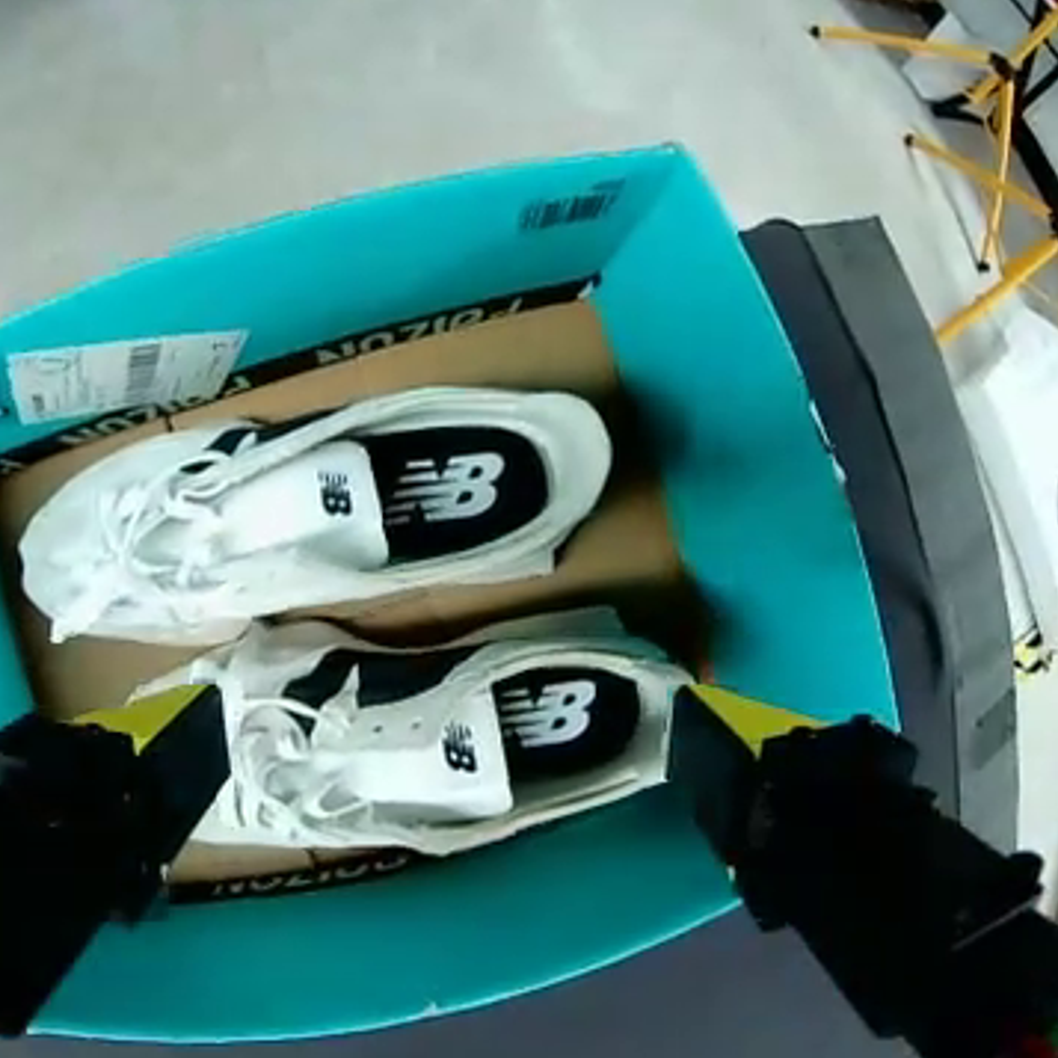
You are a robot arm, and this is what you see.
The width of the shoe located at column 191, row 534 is 7.4 cm.
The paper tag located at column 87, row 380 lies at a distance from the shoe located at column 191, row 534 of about 8.7 cm.
